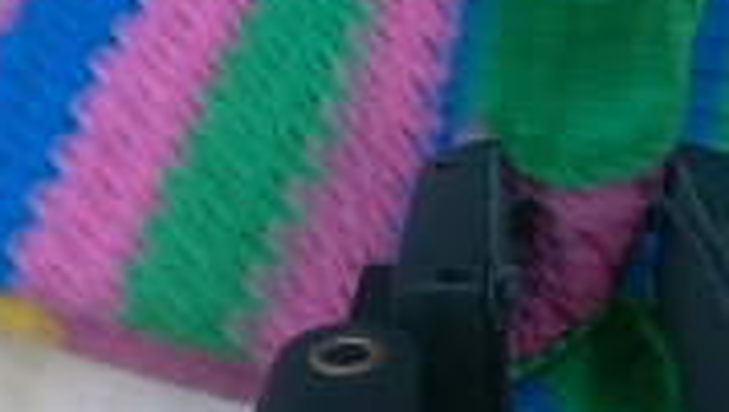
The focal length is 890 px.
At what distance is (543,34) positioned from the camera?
108 millimetres

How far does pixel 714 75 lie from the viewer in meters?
0.117

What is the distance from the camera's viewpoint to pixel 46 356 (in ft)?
0.468

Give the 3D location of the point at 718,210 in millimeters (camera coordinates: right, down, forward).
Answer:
(36, 0, 84)

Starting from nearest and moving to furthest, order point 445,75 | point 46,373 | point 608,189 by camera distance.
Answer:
point 608,189, point 445,75, point 46,373

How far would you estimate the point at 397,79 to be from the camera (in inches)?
4.82

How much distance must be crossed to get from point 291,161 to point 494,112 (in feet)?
0.093

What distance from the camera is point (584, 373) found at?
102mm

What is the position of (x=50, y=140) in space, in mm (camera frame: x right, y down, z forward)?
(-41, -9, 128)

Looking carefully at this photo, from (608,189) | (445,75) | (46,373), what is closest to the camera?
(608,189)

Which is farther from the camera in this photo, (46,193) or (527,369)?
(46,193)

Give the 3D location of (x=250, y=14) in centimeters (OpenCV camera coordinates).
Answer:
(-1.5, -2.7, 12.9)

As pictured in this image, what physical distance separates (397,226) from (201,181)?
0.026 meters

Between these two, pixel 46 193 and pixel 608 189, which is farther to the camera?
pixel 46 193

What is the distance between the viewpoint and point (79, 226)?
124 millimetres

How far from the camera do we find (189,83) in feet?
0.416

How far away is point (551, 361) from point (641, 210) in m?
0.021

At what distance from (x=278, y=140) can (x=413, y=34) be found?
0.077 ft

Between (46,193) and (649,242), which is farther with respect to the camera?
(46,193)

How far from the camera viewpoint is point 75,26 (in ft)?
0.442

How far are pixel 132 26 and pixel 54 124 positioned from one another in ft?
0.056

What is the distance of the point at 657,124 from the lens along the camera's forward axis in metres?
0.100
